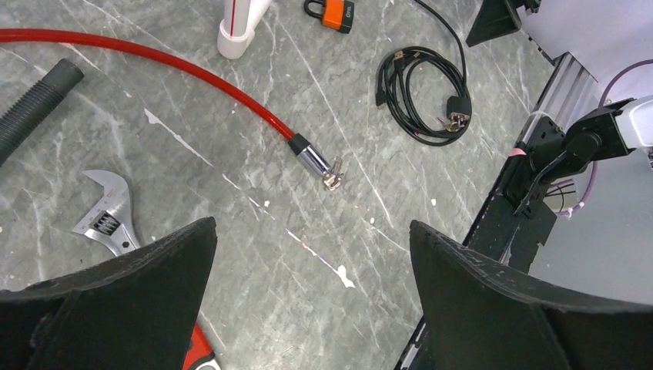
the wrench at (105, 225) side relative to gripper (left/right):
Left
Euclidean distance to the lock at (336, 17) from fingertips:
41.9 cm
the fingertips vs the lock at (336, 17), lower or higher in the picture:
Lower
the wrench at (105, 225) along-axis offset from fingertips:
9.6 cm
